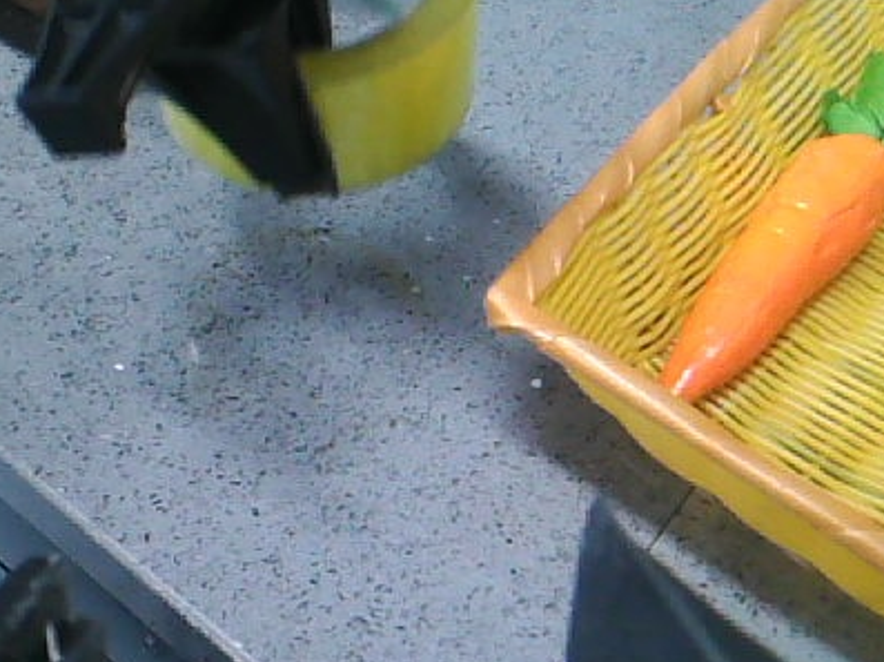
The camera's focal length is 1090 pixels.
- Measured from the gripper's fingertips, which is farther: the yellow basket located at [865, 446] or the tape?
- the yellow basket
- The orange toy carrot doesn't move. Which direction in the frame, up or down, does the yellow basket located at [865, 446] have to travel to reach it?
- up
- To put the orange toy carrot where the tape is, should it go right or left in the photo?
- left
